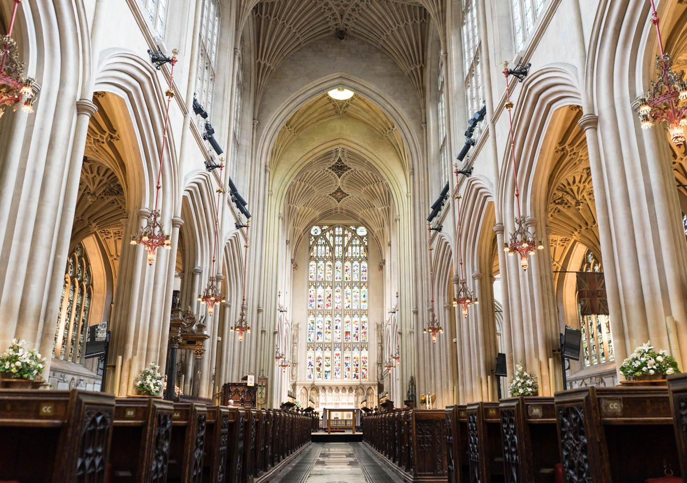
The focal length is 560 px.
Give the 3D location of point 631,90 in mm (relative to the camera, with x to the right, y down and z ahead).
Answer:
(4211, -2211, 8125)

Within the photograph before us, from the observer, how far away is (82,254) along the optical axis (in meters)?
22.6

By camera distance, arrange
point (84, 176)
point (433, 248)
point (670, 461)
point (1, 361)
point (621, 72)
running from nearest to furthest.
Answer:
1. point (670, 461)
2. point (1, 361)
3. point (621, 72)
4. point (84, 176)
5. point (433, 248)

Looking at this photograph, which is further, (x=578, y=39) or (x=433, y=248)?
(x=433, y=248)

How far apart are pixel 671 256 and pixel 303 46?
22.6m

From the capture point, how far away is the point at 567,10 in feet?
32.4

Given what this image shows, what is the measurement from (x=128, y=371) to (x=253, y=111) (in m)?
16.6

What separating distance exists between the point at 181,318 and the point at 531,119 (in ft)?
30.8

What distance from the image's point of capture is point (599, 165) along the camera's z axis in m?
8.60

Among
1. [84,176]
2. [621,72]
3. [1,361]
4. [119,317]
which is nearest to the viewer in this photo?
[1,361]

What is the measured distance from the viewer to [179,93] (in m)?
13.3

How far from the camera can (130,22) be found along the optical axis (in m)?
10.4

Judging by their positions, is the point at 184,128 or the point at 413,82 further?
the point at 413,82

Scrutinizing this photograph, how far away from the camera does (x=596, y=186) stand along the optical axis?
8602 mm

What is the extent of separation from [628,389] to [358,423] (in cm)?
4069

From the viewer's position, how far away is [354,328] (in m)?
45.4

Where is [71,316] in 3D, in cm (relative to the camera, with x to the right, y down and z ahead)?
(-1046, 287, 2138)

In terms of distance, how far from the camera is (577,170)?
14812mm

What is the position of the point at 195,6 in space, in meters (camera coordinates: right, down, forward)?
(-3.82, -6.06, 14.30)

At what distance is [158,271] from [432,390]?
46.0 feet

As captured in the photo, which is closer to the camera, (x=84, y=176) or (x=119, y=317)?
(x=119, y=317)

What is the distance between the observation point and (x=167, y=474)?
18.4 feet

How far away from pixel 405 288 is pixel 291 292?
1823 centimetres
